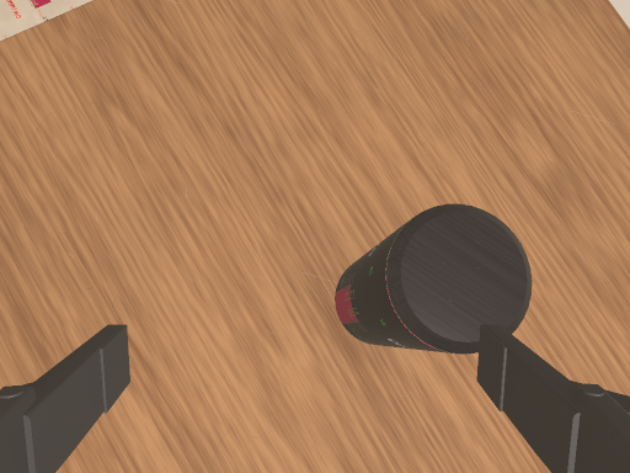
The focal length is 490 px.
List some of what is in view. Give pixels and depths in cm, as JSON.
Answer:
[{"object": "can", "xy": [437, 282], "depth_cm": 16.8}]

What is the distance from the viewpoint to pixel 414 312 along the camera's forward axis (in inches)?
6.51

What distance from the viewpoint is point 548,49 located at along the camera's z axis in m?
0.347

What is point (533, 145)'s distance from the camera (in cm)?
33.1

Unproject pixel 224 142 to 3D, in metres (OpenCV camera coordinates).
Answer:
(-0.057, -0.059, 0.310)

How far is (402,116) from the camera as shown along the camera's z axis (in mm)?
326

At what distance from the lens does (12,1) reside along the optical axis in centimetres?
120.2

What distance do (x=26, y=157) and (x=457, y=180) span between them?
26.7 cm

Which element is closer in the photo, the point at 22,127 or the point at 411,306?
the point at 411,306

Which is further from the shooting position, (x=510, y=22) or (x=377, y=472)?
(x=510, y=22)

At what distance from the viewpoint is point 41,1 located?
3.968 feet

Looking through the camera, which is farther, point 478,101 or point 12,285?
point 478,101

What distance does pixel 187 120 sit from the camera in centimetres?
31.0

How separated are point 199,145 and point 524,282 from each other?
21.1 centimetres

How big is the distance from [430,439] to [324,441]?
0.062 m

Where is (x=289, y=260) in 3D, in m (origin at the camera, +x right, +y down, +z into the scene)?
(-0.015, 0.015, 0.300)

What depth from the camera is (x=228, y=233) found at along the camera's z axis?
11.76 inches

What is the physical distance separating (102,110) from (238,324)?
0.157 metres
